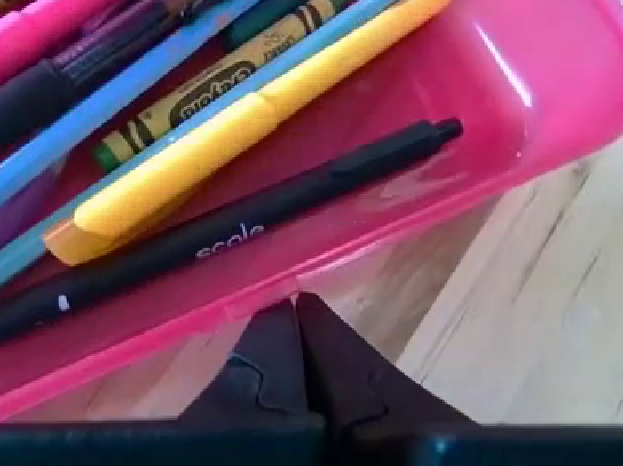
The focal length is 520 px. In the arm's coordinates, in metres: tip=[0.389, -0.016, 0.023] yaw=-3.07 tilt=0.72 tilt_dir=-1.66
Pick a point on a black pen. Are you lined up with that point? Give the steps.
Black pen: at (221, 236)
Where the gripper would land if lowered vertically: (282, 339)
Gap right in the picture ≈ -0.017 m
Gap up in the picture ≈ 0.021 m
Picture right, in the arm's axes = (cos(yaw), sin(yaw)) = (cos(-3.07), sin(-3.07)) = (-0.997, -0.072)
Picture up, in the arm's axes = (-sin(yaw), cos(yaw)) = (0.072, -0.997)
Move = gap right * picture right + gap up * picture up = -0.017 * (-0.997, -0.072) + 0.021 * (0.072, -0.997) = (0.018, -0.020) m
New position = tip + move = (0.389, -0.016) + (0.018, -0.020) = (0.407, -0.036) m
Distance to move = sqrt(0.018^2 + (-0.020)^2) = 0.027 m
Lined up (within 0.02 m)? 0.027 >= 0.02, so no
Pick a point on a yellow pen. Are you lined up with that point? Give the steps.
Yellow pen: at (252, 106)
Where the gripper would land if lowered vertically: (282, 339)
Gap right in the picture ≈ -0.012 m
Gap up in the picture ≈ 0.048 m
Picture right, in the arm's axes = (cos(yaw), sin(yaw)) = (cos(-3.07), sin(-3.07)) = (-0.997, -0.072)
Picture up, in the arm's axes = (-sin(yaw), cos(yaw)) = (0.072, -0.997)
Move = gap right * picture right + gap up * picture up = -0.012 * (-0.997, -0.072) + 0.048 * (0.072, -0.997) = (0.015, -0.047) m
New position = tip + move = (0.389, -0.016) + (0.015, -0.047) = (0.404, -0.063) m
Distance to move = sqrt(0.015^2 + (-0.047)^2) = 0.049 m
Lined up (within 0.02 m)? 0.049 >= 0.02, so no
